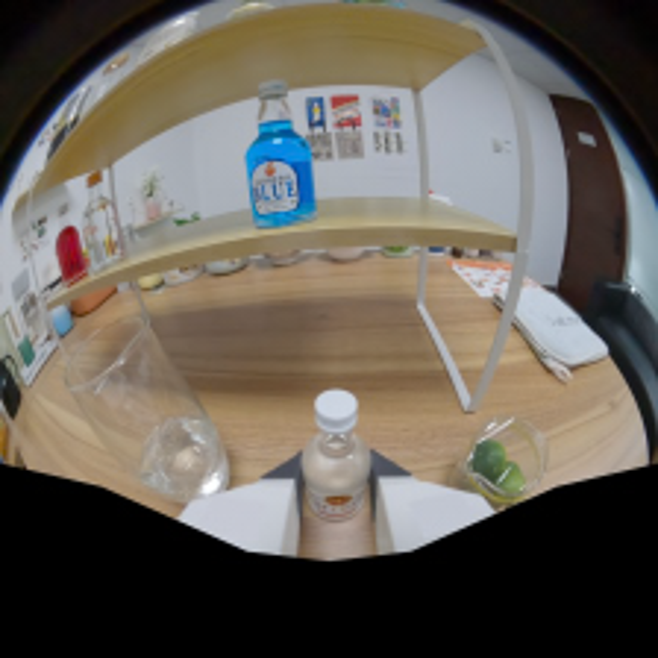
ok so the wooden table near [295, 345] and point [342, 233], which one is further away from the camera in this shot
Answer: wooden table near [295, 345]
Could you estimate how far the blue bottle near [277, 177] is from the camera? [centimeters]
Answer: 11.8
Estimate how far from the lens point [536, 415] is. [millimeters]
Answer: 177
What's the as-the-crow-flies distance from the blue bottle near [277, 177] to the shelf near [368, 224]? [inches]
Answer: 2.2
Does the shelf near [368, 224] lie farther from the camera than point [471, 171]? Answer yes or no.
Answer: No.
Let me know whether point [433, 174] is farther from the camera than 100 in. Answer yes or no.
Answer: No.
